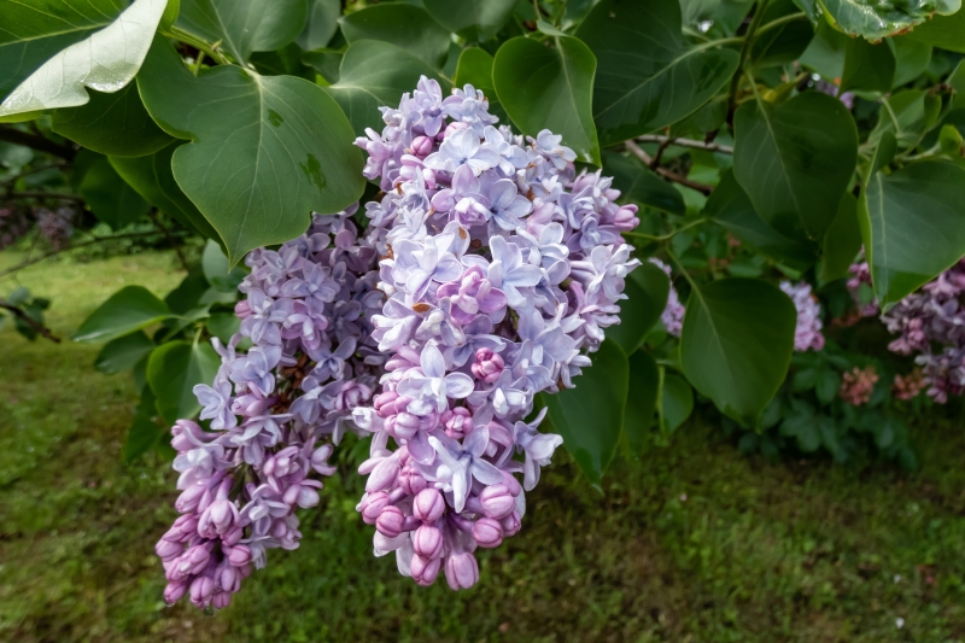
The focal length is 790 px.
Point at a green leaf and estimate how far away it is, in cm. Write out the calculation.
Pixel: (253, 148)
Edge pixels: (145, 71), (340, 209)
Apparent size = √((340 - 145)² + (209 - 71)²) = 239 px
Physical size ≈ 7.5 cm
Distance = focal length · physical size / apparent size = 790 · 7.5 / 239 = 24.8 cm
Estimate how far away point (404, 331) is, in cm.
21.7
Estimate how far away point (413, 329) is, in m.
0.219
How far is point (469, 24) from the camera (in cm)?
33.6
